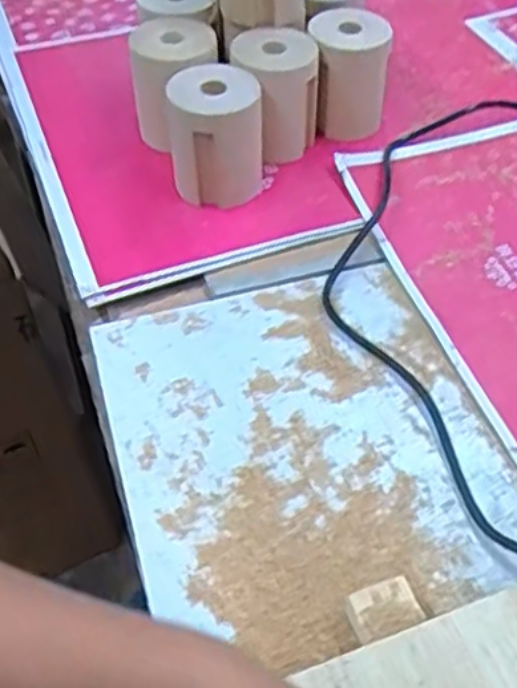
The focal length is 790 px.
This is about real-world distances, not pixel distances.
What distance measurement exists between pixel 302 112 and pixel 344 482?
369 millimetres

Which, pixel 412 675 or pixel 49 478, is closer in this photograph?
pixel 412 675

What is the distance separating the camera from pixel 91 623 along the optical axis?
11.89 inches

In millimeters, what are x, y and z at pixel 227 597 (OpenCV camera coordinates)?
(-18, 152, 484)

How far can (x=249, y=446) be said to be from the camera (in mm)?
555

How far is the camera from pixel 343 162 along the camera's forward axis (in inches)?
29.25

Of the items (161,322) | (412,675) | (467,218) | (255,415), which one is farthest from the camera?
(467,218)

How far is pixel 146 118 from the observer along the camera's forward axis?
0.772 metres

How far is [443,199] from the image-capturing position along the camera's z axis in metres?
0.722

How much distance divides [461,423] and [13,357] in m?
0.556

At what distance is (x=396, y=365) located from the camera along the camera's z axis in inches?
23.77

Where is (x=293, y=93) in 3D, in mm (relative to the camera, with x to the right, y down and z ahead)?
(31, -227, 712)

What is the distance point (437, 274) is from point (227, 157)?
0.204 m

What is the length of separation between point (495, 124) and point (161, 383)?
1.423 ft

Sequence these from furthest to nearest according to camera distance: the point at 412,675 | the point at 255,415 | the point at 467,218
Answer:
the point at 467,218, the point at 255,415, the point at 412,675

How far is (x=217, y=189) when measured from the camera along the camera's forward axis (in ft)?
2.310

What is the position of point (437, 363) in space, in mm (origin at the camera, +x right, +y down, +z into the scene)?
(137, 15, 600)

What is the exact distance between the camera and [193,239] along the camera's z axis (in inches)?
27.97

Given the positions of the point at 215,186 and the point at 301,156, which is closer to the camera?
the point at 215,186

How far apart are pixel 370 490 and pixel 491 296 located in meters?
0.215

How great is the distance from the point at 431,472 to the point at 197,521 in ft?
0.527

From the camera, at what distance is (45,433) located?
1.015 m
